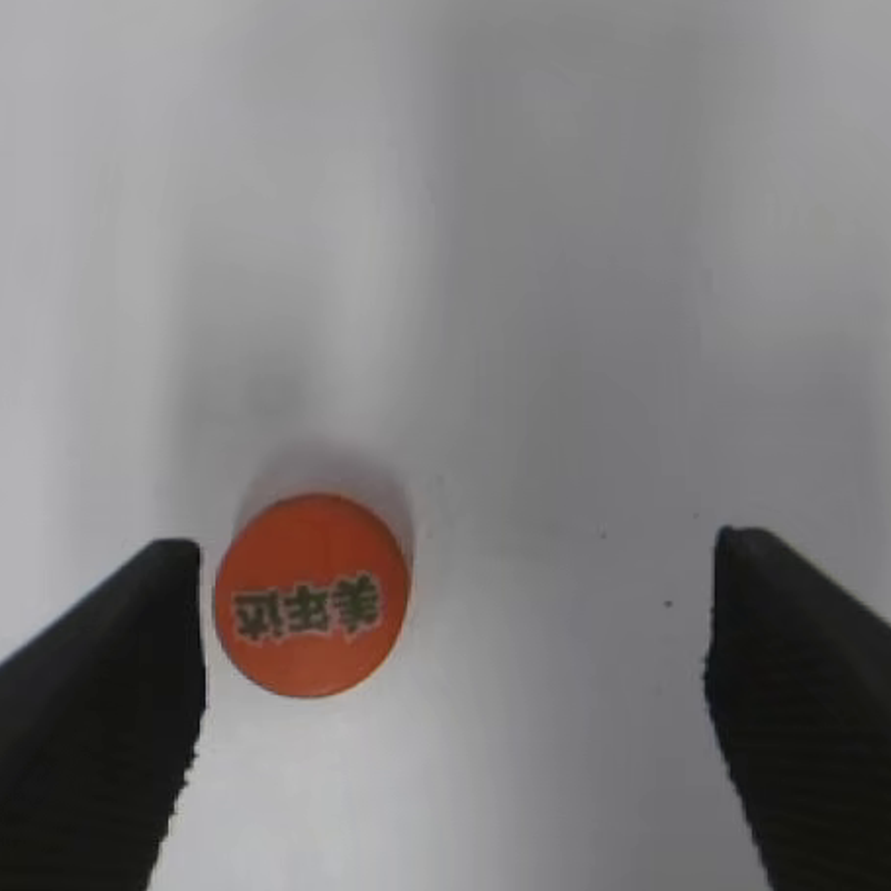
Query: How far in front of the tool tip does the cap at <312, 594> sit along the approach axis, ignoring sideways offset?
Result: 1.4 centimeters
Query: To grab the cap at <312, 594>, do I steer left or right?
Result: left
